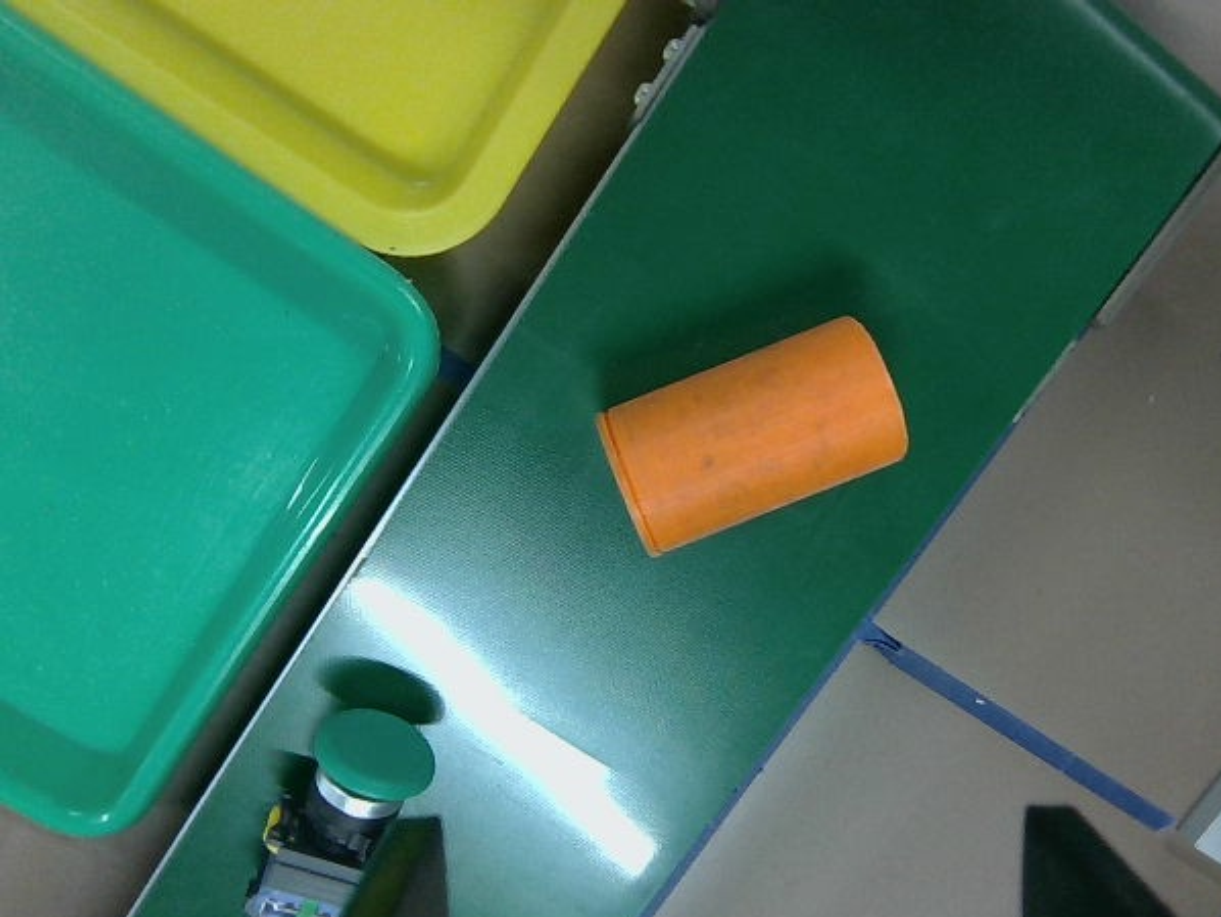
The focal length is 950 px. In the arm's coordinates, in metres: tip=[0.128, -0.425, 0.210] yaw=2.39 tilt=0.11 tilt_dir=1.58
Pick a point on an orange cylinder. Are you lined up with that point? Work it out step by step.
Orange cylinder: at (791, 419)
Where the gripper would land: (660, 582)
Gap right in the picture: about 0.035 m
Gap up in the picture: about 0.056 m
Picture right, in the arm's axes = (cos(yaw), sin(yaw)) = (cos(2.39), sin(2.39)) = (-0.731, 0.683)
Picture up, in the arm's axes = (-sin(yaw), cos(yaw)) = (-0.683, -0.731)
Move = gap right * picture right + gap up * picture up = 0.035 * (-0.731, 0.683) + 0.056 * (-0.683, -0.731) = (-0.064, -0.017) m
Target = tip + move = (0.128, -0.425) + (-0.064, -0.017) = (0.064, -0.442) m
Distance to move = sqrt((-0.064)^2 + (-0.017)^2) = 0.066 m
Lined up (within 0.02 m)? 0.066 >= 0.02, so no
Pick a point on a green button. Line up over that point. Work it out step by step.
Green button: at (370, 750)
Where the gripper would land: (660, 582)
Gap right in the picture: about -0.094 m
Gap up in the picture: about -0.048 m
Picture right, in the arm's axes = (cos(yaw), sin(yaw)) = (cos(2.39), sin(2.39)) = (-0.731, 0.683)
Picture up, in the arm's axes = (-sin(yaw), cos(yaw)) = (-0.683, -0.731)
Move = gap right * picture right + gap up * picture up = -0.094 * (-0.731, 0.683) + (-0.048) * (-0.683, -0.731) = (0.101, -0.029) m
Target = tip + move = (0.128, -0.425) + (0.101, -0.029) = (0.229, -0.454) m
Distance to move = sqrt(0.101^2 + (-0.029)^2) = 0.105 m
Already lined up (within 0.02 m)? 0.105 >= 0.02, so no
